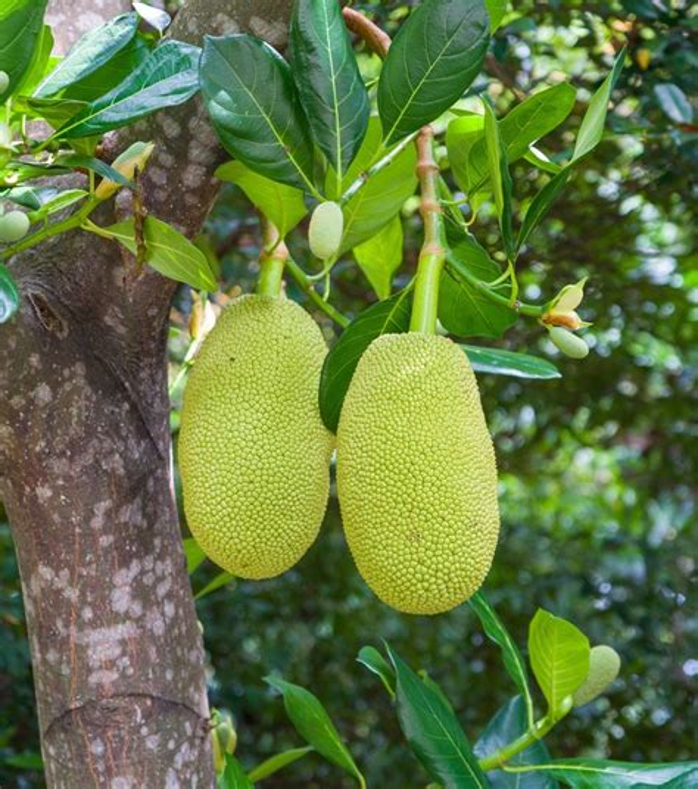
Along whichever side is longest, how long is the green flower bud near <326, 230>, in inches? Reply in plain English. The longest visible dimension of the green flower bud near <326, 230> is 2.0 in.
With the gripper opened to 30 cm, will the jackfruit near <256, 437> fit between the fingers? Yes
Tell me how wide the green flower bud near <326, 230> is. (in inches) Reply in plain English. Measured across, the green flower bud near <326, 230> comes to 1.2 in.
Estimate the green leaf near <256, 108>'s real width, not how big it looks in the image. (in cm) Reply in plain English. The real width of the green leaf near <256, 108> is roughly 7.8 cm.
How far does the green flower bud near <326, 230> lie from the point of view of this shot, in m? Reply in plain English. Along the camera's viewing axis, the green flower bud near <326, 230> is 1.628 m out.
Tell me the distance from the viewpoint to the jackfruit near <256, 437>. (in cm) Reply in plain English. The jackfruit near <256, 437> lies at roughly 176.4 cm from the camera.
